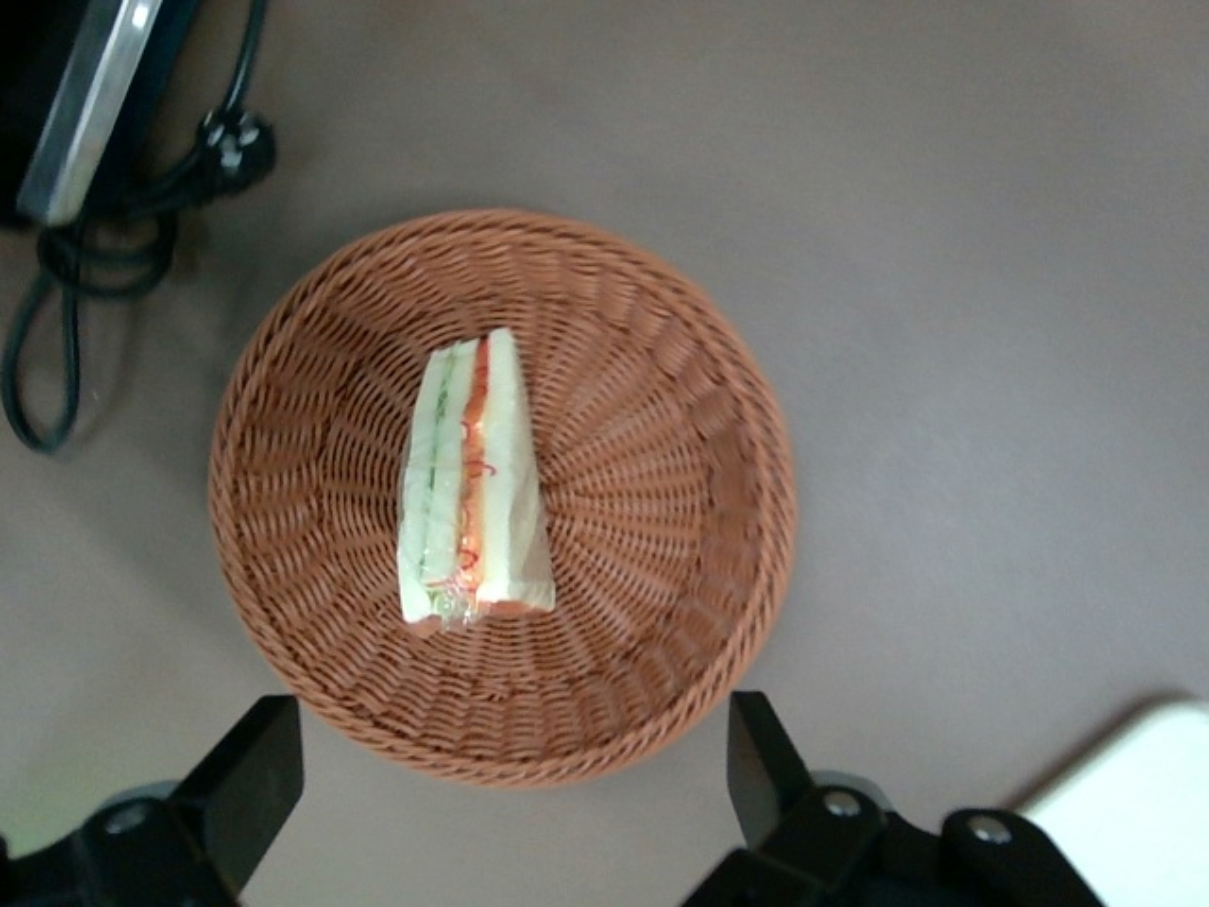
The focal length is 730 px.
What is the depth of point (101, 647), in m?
0.450
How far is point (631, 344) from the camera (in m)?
0.394
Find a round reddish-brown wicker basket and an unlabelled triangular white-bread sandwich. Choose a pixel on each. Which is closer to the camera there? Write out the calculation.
Round reddish-brown wicker basket: pixel (652, 588), depth ≈ 40.7 cm
Unlabelled triangular white-bread sandwich: pixel (473, 484), depth ≈ 32.6 cm
Compare the depths: 32.6 < 40.7
Closer: unlabelled triangular white-bread sandwich
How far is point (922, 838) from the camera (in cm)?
10.7
